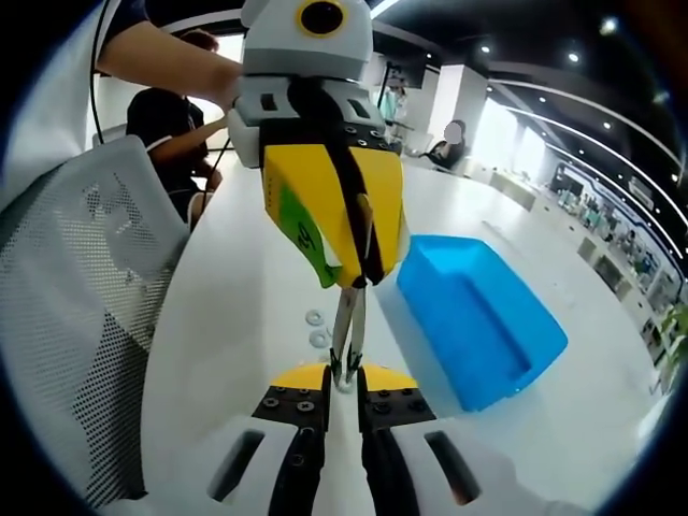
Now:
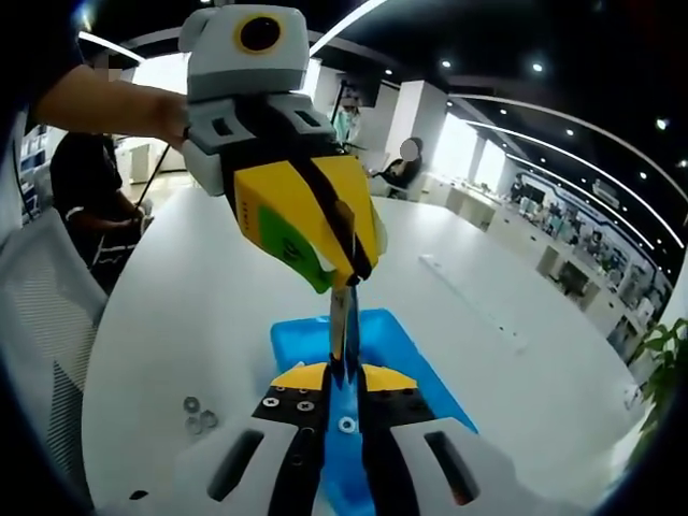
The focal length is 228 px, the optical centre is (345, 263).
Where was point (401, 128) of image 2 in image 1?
[443, 111]
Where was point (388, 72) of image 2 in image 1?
[428, 56]
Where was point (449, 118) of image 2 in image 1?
[490, 104]
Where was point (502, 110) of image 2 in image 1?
[541, 97]
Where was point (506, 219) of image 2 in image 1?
[546, 207]
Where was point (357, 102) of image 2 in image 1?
[403, 83]
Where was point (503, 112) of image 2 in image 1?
[542, 100]
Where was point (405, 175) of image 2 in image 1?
[450, 157]
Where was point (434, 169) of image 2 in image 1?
[475, 154]
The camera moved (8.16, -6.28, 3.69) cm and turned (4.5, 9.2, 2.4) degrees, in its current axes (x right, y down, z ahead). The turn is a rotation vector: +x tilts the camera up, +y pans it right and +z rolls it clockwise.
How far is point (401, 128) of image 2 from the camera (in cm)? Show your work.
Same point in image 1: (443, 111)
Lens distortion: too large to triangulate
Depth by eye ≈ 352.0 cm
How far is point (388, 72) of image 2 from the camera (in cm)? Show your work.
Same point in image 1: (428, 56)
Lens distortion: too large to triangulate
Depth by eye ≈ 305.3 cm
